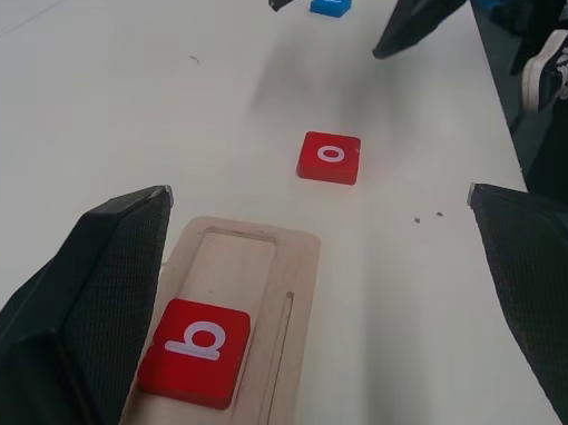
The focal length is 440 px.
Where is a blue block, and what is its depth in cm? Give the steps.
Pixel: (329, 5)
Edge pixels: (312, 1), (348, 8)
Size in the image = sqrt((348 - 312)^2 + (8 - 1)^2) = 37 px
True size ≈ 3.4 cm
Depth = focal length * true size / size in the image = 440 * 3.4 / 37 = 40.4 cm
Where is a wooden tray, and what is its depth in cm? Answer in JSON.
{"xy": [255, 269], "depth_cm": 17.8}
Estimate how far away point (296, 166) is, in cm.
23.3
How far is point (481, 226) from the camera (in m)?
0.099
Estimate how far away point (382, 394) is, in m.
0.145
